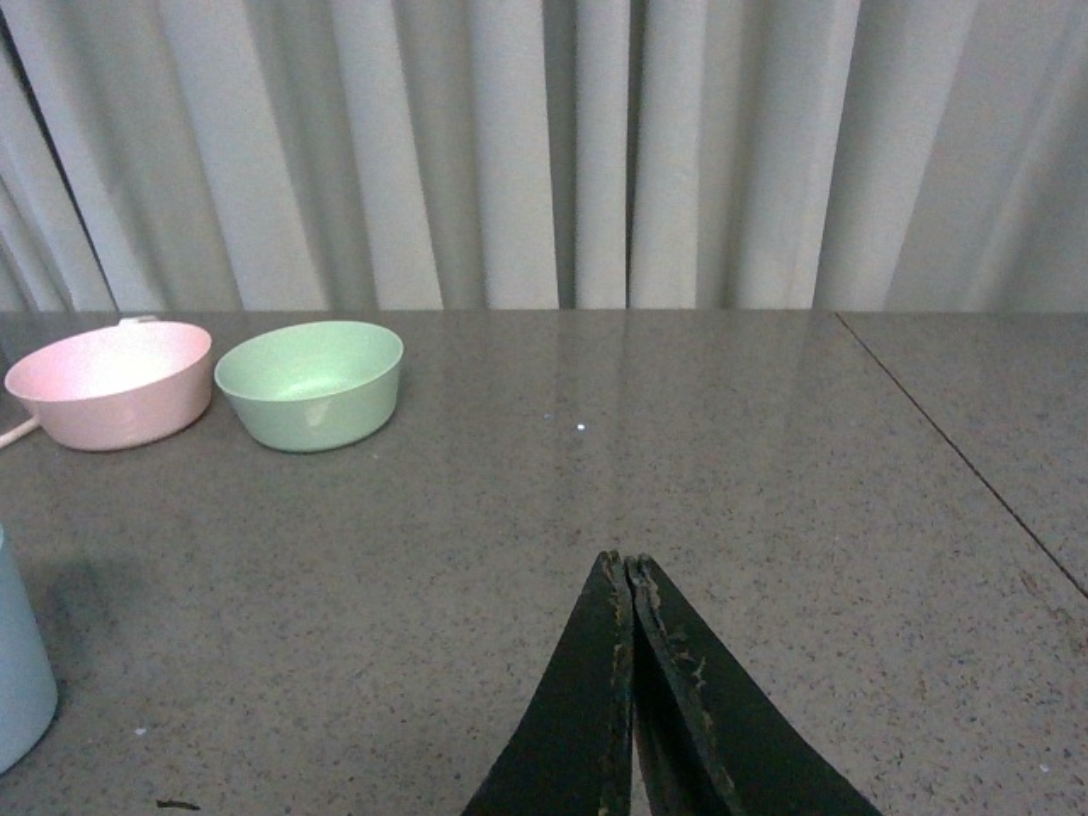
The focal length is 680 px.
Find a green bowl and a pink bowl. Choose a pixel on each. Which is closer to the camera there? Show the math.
Green bowl: pixel (330, 366), depth ≈ 49.5 cm
Pink bowl: pixel (148, 398), depth ≈ 41.5 cm
Depths: 41.5 < 49.5
Closer to the camera: pink bowl
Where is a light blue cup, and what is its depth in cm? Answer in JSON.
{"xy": [28, 687], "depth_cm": 24.6}
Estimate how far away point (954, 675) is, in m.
0.276
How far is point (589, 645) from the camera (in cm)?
7.6
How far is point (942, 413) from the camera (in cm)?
46.0
